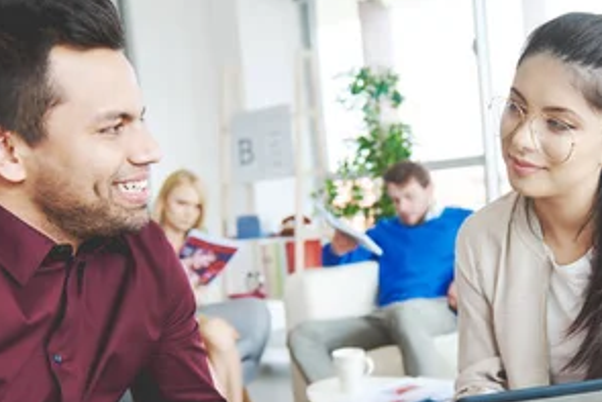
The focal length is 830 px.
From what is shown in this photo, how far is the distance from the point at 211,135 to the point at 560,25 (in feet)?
17.7

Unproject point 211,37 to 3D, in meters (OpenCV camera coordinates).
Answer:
(-0.66, -1.23, 6.61)

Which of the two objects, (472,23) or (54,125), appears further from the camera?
(472,23)

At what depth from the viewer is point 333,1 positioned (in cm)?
679

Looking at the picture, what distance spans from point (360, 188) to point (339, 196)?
32 centimetres

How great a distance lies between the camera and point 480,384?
1.32 meters

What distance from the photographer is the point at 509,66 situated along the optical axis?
18.9ft

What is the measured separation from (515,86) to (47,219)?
727 millimetres

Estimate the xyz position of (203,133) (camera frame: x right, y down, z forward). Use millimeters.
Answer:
(-723, -498, 6494)

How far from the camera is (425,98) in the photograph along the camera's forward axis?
6.31 m

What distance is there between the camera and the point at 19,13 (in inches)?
44.7

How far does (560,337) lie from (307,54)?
500 centimetres

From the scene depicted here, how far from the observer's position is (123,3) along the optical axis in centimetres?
619

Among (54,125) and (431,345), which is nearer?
(54,125)

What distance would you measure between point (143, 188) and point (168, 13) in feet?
17.7

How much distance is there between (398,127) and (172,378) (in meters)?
4.81

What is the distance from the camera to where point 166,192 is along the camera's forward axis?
12.4ft

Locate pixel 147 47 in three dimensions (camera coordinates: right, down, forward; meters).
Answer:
(-1.07, -1.08, 6.24)

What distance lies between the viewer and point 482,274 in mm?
1379

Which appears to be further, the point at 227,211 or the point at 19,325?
the point at 227,211

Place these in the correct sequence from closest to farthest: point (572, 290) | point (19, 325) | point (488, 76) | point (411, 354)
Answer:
point (19, 325) → point (572, 290) → point (411, 354) → point (488, 76)

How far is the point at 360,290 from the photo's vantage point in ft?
12.8

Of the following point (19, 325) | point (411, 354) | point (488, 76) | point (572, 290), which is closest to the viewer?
point (19, 325)
